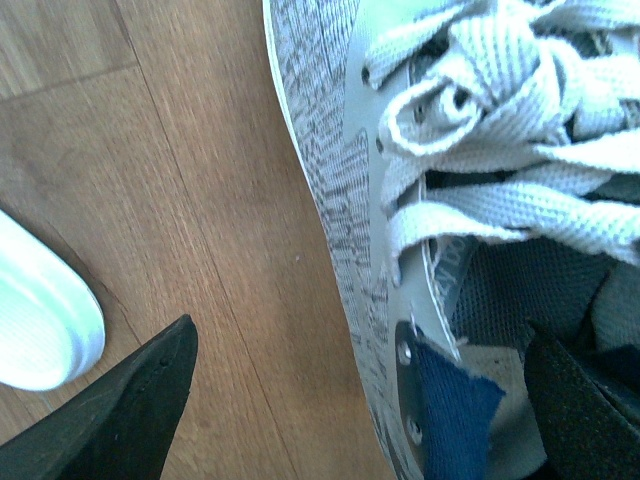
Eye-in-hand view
The point at (400, 346) or the point at (37, 335), which one's closer?
=> the point at (400, 346)
The point at (267, 355) or the point at (531, 392), which one's closer?
=> the point at (531, 392)
The point at (112, 460) or the point at (353, 148), which one's closer?
=> the point at (112, 460)
